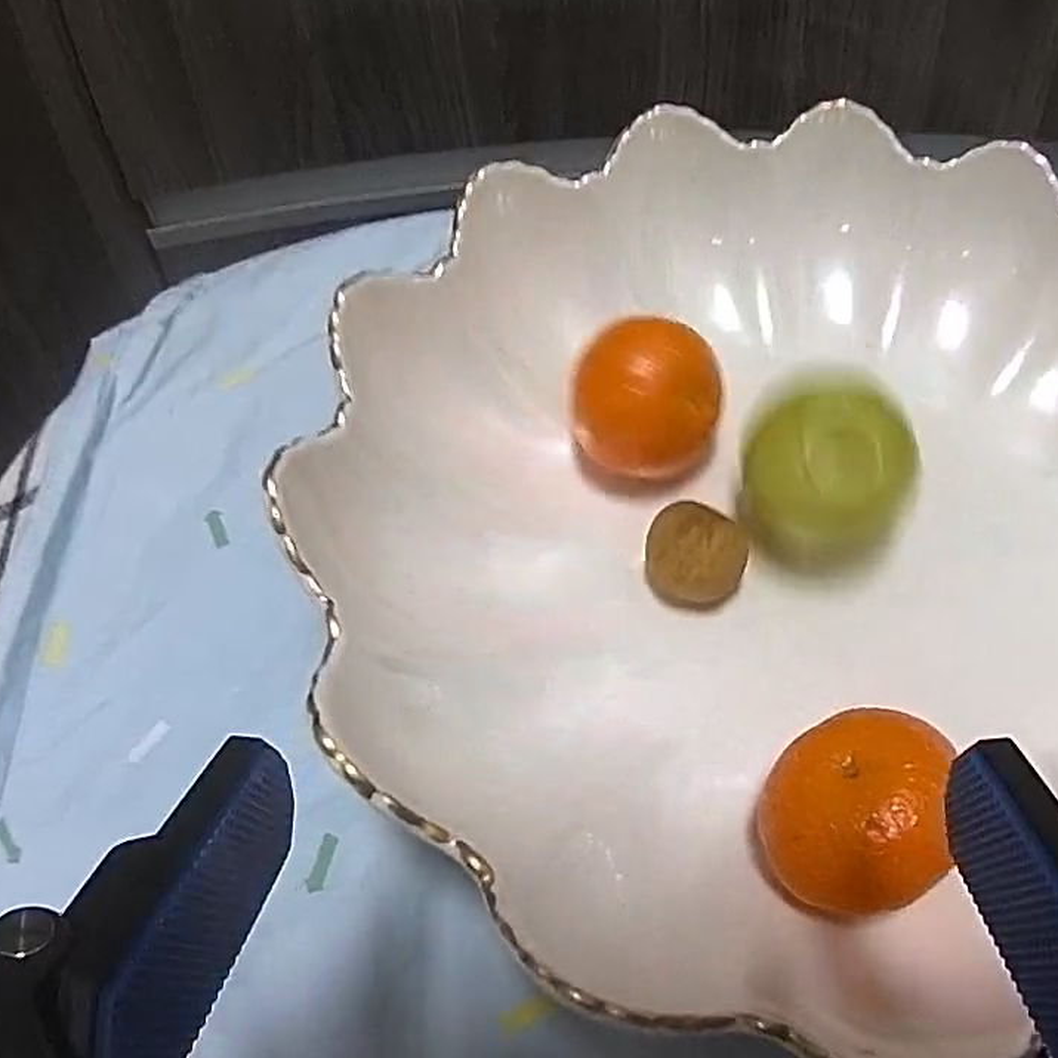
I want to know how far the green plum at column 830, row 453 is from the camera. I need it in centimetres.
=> 21.5 cm
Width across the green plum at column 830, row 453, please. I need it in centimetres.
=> 4.4 cm
